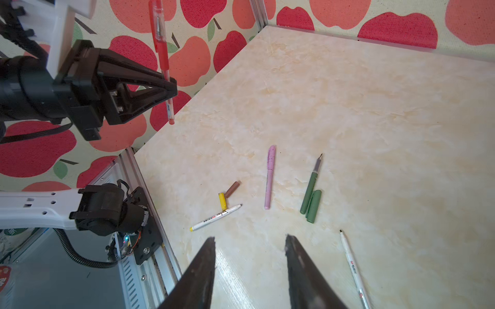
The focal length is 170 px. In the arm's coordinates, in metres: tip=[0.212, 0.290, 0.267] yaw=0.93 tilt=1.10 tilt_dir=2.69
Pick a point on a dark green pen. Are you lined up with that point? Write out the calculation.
Dark green pen: pixel (305, 205)
Going straight down, the gripper lands at: (301, 262)
Gap right in the image ≈ 0.023 m
Gap up in the image ≈ 0.086 m
Image right, in the arm's axes = (cos(yaw), sin(yaw)) = (cos(0.93), sin(0.93)) = (0.598, 0.802)
Image up, in the arm's axes = (-sin(yaw), cos(yaw)) = (-0.802, 0.598)
Move = gap right · image right + gap up · image up = 0.023 · (0.598, 0.802) + 0.086 · (-0.802, 0.598) = (-0.055, 0.070) m
New position = tip + move = (0.212, 0.290) + (-0.055, 0.070) = (0.157, 0.360) m
Length of the move = √((-0.055)² + 0.070²) = 0.089 m
Lined up (within 0.02 m)? 0.089 ≥ 0.02, so no
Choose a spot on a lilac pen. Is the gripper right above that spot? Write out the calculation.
Lilac pen: pixel (272, 148)
Going straight down, the gripper lands at: (301, 262)
Gap right in the image ≈ -0.027 m
Gap up in the image ≈ 0.214 m
Image right, in the arm's axes = (cos(yaw), sin(yaw)) = (cos(0.93), sin(0.93)) = (0.598, 0.802)
Image up, in the arm's axes = (-sin(yaw), cos(yaw)) = (-0.802, 0.598)
Move = gap right · image right + gap up · image up = -0.027 · (0.598, 0.802) + 0.214 · (-0.802, 0.598) = (-0.188, 0.106) m
New position = tip + move = (0.212, 0.290) + (-0.188, 0.106) = (0.024, 0.396) m
Length of the move = √((-0.188)² + 0.106²) = 0.216 m
Lined up (within 0.02 m)? 0.216 ≥ 0.02, so no
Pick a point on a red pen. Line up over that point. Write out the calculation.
Red pen: pixel (157, 19)
Going straight down, the gripper lands at: (301, 262)
Gap right in the image ≈ -0.076 m
Gap up in the image ≈ 0.189 m
Image right, in the arm's axes = (cos(yaw), sin(yaw)) = (cos(0.93), sin(0.93)) = (0.598, 0.802)
Image up, in the arm's axes = (-sin(yaw), cos(yaw)) = (-0.802, 0.598)
Move = gap right · image right + gap up · image up = -0.076 · (0.598, 0.802) + 0.189 · (-0.802, 0.598) = (-0.197, 0.052) m
New position = tip + move = (0.212, 0.290) + (-0.197, 0.052) = (0.015, 0.342) m
Length of the move = √((-0.197)² + 0.052²) = 0.204 m
Already lined up (within 0.02 m)? 0.204 ≥ 0.02, so no
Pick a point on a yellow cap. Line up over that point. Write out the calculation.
Yellow cap: pixel (220, 194)
Going straight down, the gripper lands at: (301, 262)
Gap right in the image ≈ -0.158 m
Gap up in the image ≈ 0.129 m
Image right, in the arm's axes = (cos(yaw), sin(yaw)) = (cos(0.93), sin(0.93)) = (0.598, 0.802)
Image up, in the arm's axes = (-sin(yaw), cos(yaw)) = (-0.802, 0.598)
Move = gap right · image right + gap up · image up = -0.158 · (0.598, 0.802) + 0.129 · (-0.802, 0.598) = (-0.198, -0.050) m
New position = tip + move = (0.212, 0.290) + (-0.198, -0.050) = (0.014, 0.240) m
Length of the move = √((-0.198)² + (-0.050)²) = 0.204 m
Already lined up (within 0.02 m)? 0.204 ≥ 0.02, so no
